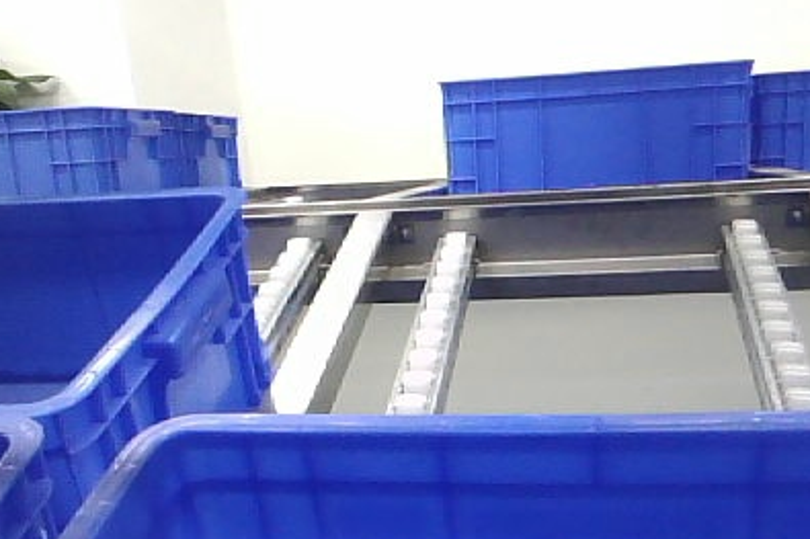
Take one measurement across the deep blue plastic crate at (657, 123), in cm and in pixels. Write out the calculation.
Real size ≈ 42.4 cm
Edges: (446, 136), (746, 119)
Apparent size = sqrt((746 - 446)^2 + (136 - 119)^2) = 300 px
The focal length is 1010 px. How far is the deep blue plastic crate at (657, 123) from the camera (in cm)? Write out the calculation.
Distance from the camera = focal length * real size / apparent size = 1010 * 42.4 / 300 = 142.7 cm
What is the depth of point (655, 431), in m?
0.437
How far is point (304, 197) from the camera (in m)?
1.368
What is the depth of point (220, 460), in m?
0.481
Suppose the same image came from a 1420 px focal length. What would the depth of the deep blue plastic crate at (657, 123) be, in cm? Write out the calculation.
Distance from the camera = focal length * real size / apparent size = 1420 * 42.4 / 300 = 200.7 cm
